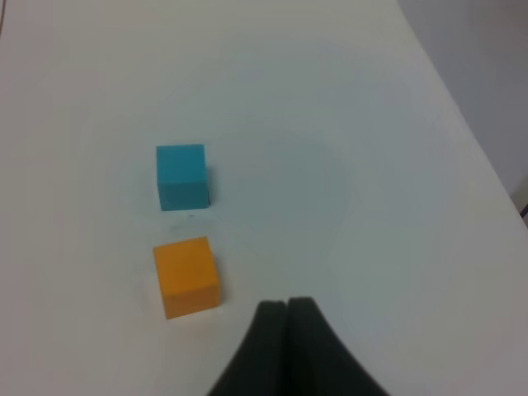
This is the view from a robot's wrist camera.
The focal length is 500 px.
Question: Work out how far left or right the small plain orange cube at column 190, row 285 is from the claw. [meters] Roughly is fine. Return JSON. Positive means right.
Answer: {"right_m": -0.05}

Question: Does the blue cube at column 182, row 172 lie on the left-hand or right-hand side of the gripper? Return JSON.
Answer: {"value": "left"}

Question: The blue cube at column 182, row 172 — how far ahead of the fingertips along the approach axis? [meters] Roughly is fine. Return JSON.
Answer: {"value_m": 0.29}

